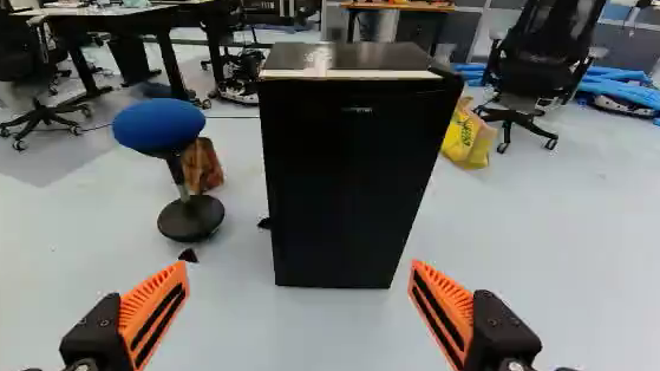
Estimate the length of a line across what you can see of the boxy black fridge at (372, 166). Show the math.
Physical size ~ 44.3 cm
Edges: (265, 166), (433, 166)
Size in the image = 433 - 265 = 168 px
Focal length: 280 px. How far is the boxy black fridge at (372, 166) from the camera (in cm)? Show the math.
Distance = focal length * physical size / size in the image = 280 * 44.3 / 168 = 73.8 cm
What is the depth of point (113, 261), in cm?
120.8
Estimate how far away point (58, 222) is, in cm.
139.8
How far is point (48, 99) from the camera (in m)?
2.727
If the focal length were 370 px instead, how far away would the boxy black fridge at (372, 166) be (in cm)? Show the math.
Distance = focal length * physical size / size in the image = 370 * 44.3 / 168 = 97.6 cm
